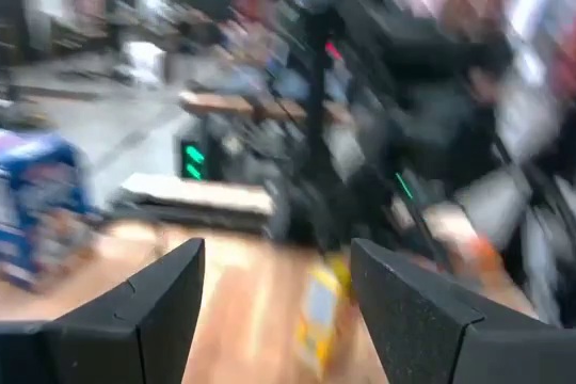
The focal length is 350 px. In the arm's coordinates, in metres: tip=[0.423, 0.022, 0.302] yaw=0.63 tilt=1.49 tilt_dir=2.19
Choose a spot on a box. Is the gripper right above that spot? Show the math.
Box: at (0, 175)
Where the gripper would land: below the image
Error right in the image ≈ -0.193 m
Error up in the image ≈ 0.142 m
Image right, in the arm's axes = (cos(yaw), sin(yaw)) = (cos(0.63), sin(0.63)) = (0.808, 0.589)
Image up, in the arm's axes = (-sin(yaw), cos(yaw)) = (-0.589, 0.808)
Move = error right × image right + error up × image up = -0.193 × (0.808, 0.589) + 0.142 × (-0.589, 0.808) = (-0.240, 0.001) m
New position = tip + move = (0.423, 0.022) + (-0.240, 0.001) = (0.183, 0.023) m
Distance to move = √((-0.240)² + 0.001²) = 0.240 m
Lined up (within 0.02 m)? 0.240 ≥ 0.02, so no
